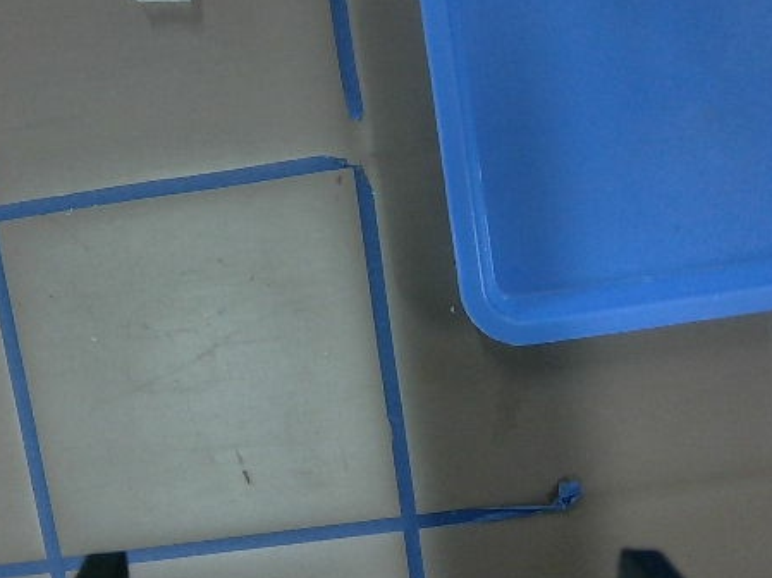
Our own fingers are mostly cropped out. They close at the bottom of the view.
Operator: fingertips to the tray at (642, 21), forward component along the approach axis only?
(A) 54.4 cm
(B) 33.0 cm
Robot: (B) 33.0 cm
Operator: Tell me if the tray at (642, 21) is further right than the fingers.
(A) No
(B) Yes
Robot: (B) Yes
